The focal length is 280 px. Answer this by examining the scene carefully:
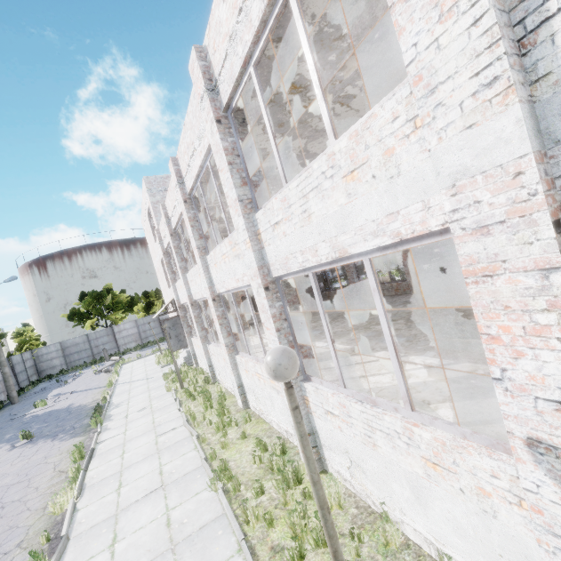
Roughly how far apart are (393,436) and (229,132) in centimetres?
604

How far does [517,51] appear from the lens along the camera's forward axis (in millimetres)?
1810

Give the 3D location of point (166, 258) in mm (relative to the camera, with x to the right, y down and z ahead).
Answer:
(-7114, -1398, 17745)

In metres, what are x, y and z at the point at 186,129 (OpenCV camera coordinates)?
(-2.67, -4.28, 8.03)

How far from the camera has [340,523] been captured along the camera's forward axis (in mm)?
4591

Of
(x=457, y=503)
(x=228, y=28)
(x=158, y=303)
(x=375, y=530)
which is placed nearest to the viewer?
(x=457, y=503)

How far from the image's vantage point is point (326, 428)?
5.38 meters

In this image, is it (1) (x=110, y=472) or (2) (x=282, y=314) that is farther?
(1) (x=110, y=472)

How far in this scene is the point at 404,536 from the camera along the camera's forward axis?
13.5 ft

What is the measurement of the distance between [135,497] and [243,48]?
9501 millimetres

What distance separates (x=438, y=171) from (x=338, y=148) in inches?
55.8

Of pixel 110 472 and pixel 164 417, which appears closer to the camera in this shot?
pixel 110 472

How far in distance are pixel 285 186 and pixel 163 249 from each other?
15.0 metres

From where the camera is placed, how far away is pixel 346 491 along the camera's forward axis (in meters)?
5.19

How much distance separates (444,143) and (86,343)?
44205 millimetres

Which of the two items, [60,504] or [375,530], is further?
[60,504]

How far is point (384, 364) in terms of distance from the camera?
720cm

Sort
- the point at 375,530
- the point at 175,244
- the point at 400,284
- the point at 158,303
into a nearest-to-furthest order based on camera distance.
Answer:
the point at 375,530, the point at 175,244, the point at 400,284, the point at 158,303

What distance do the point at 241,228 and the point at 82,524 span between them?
293 inches

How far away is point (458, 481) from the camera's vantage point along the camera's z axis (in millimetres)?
3090

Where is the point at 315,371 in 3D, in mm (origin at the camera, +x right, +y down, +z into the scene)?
(738, 1928, 6066)

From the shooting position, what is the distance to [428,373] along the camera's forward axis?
20.1 ft

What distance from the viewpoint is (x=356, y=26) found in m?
4.96
